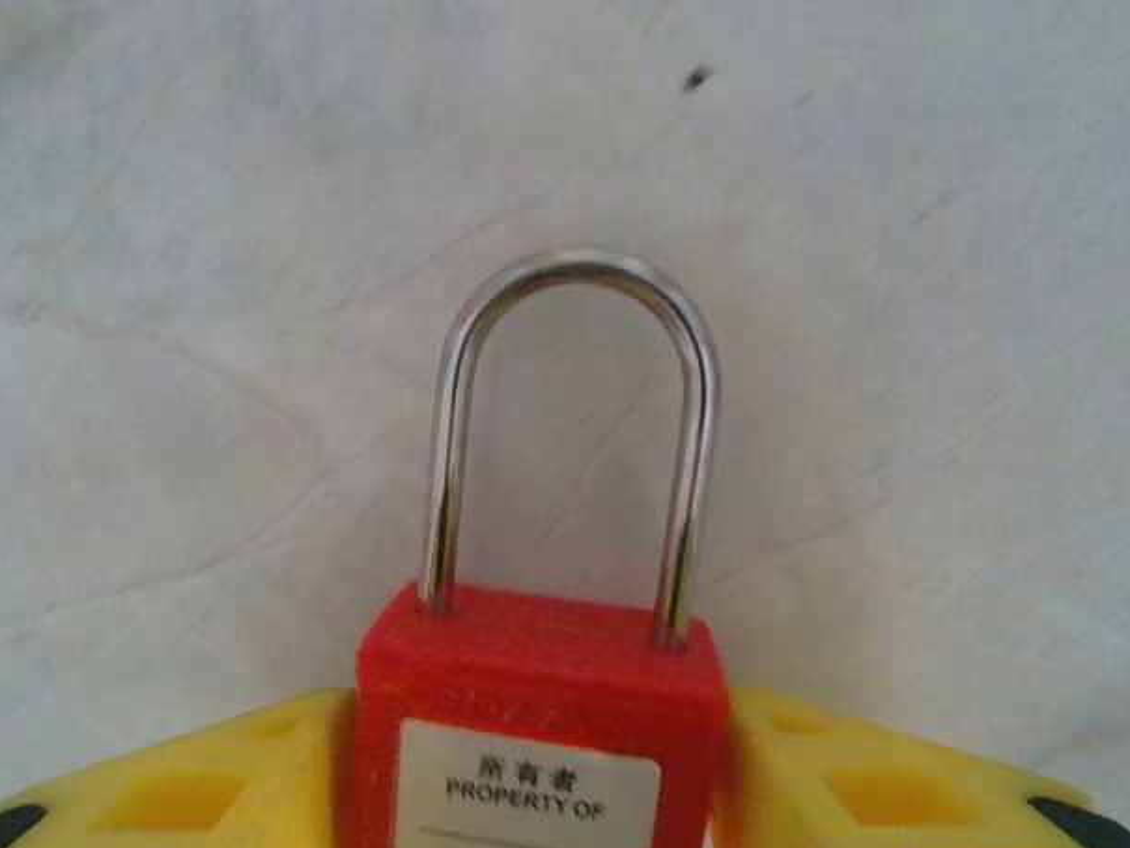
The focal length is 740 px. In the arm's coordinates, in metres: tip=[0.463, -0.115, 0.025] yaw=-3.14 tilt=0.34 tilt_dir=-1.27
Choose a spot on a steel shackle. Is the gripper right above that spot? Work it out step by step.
Steel shackle: pixel (572, 430)
Spot straight below the gripper: (529, 728)
Offset right in the picture ≈ 0.005 m
Offset up in the picture ≈ 0.038 m
Picture right, in the arm's axes = (cos(yaw), sin(yaw)) = (cos(-3.14), sin(-3.14)) = (-1.000, -0.002)
Picture up, in the arm's axes = (-sin(yaw), cos(yaw)) = (0.002, -1.000)
Move = offset right × picture right + offset up × picture up = 0.005 × (-1.000, -0.002) + 0.038 × (0.002, -1.000) = (-0.005, -0.038) m
New position = tip + move = (0.463, -0.115) + (-0.005, -0.038) = (0.458, -0.153) m
Distance to move = √((-0.005)² + (-0.038)²) = 0.038 m
Lined up (within 0.02 m)? 0.038 ≥ 0.02, so no
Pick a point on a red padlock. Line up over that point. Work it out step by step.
Red padlock: pixel (535, 749)
Spot straight below the gripper: (529, 728)
Offset right in the picture ≈ 0.002 m
Offset up in the picture ≈ 0.007 m, ignoring height (the point only appears below the landing spot because of the viewpoint)
Picture right, in the arm's axes = (cos(yaw), sin(yaw)) = (cos(-3.14), sin(-3.14)) = (-1.000, -0.002)
Picture up, in the arm's axes = (-sin(yaw), cos(yaw)) = (0.002, -1.000)
Move = offset right × picture right + offset up × picture up = 0.002 × (-1.000, -0.002) + 0.007 × (0.002, -1.000) = (-0.002, -0.007) m
New position = tip + move = (0.463, -0.115) + (-0.002, -0.007) = (0.461, -0.122) m
Distance to move = √((-0.002)² + (-0.007)²) = 0.007 m
Already lined up (within 0.02 m)? 0.007 < 0.02, so yes
